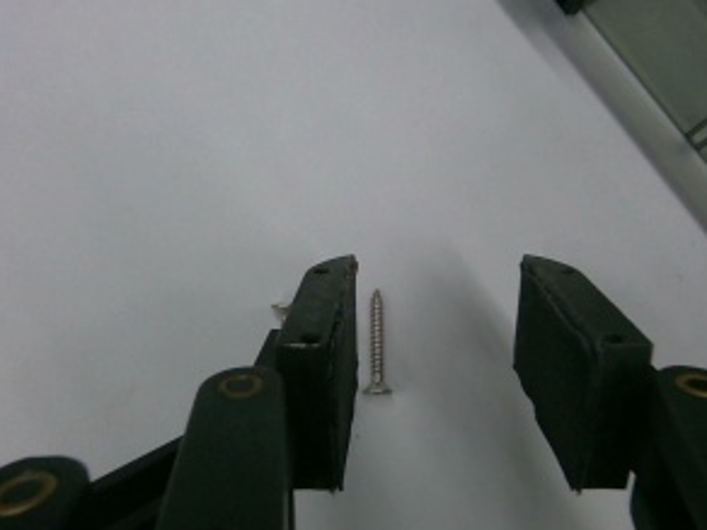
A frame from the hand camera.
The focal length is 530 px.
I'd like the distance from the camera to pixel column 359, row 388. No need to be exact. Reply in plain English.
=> About 5in from the camera.
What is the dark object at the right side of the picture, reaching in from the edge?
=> It is one of the gripper's black fingers.
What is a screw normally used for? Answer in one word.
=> Fastening
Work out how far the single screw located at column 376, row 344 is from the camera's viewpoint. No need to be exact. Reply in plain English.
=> Depth: 5in.
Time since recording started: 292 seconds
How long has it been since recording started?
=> 292 seconds
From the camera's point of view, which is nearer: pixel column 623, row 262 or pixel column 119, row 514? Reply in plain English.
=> Pixel column 119, row 514 is the nearer one.
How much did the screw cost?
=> The photo can't show what the screw cost.
